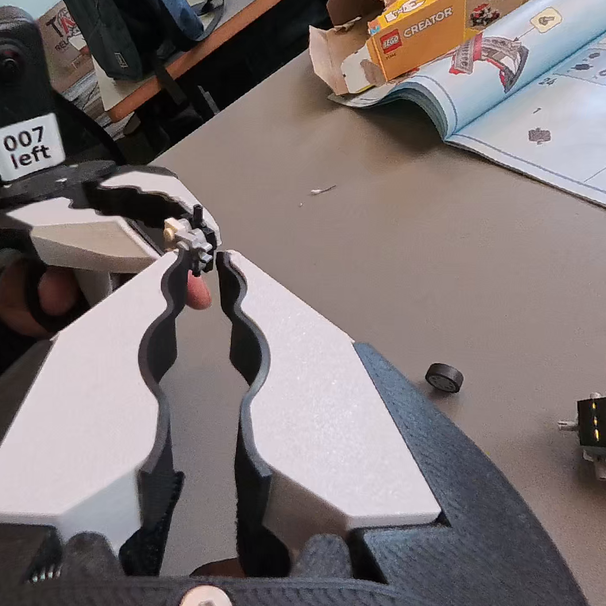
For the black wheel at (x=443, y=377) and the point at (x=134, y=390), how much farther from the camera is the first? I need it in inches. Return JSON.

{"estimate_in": 5.5}

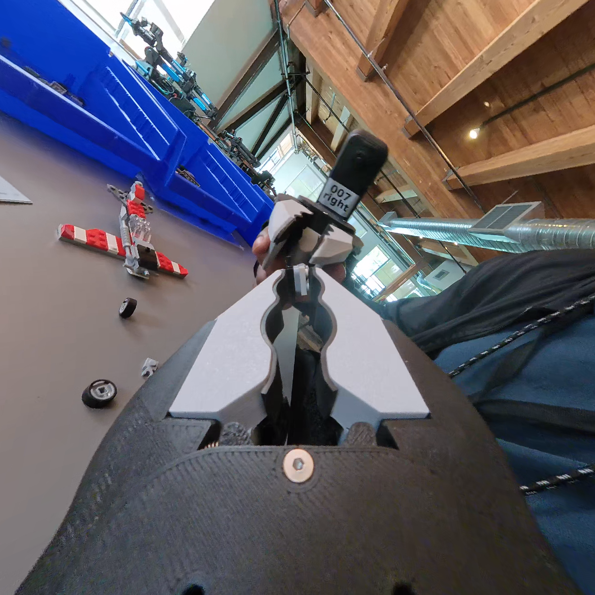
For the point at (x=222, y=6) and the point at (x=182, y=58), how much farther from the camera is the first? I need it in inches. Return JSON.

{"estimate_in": 53.3}

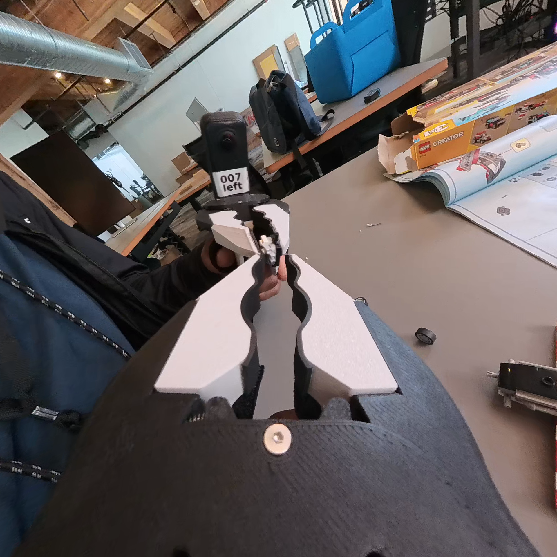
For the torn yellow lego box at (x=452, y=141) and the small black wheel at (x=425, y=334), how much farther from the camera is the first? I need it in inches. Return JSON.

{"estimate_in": 6.3}

